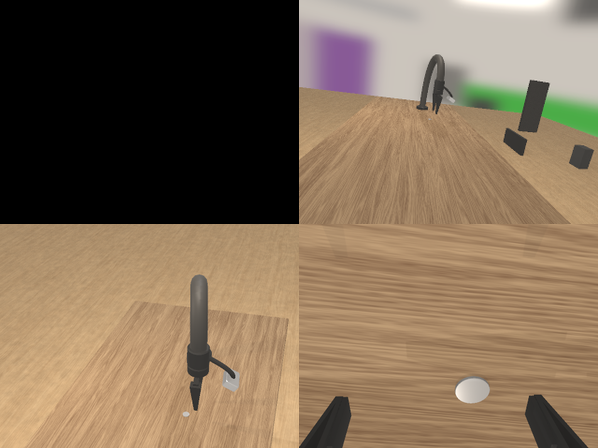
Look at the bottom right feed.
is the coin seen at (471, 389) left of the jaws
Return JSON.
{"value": false}
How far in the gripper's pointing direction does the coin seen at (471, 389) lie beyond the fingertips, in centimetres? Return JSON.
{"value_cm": 4.0}
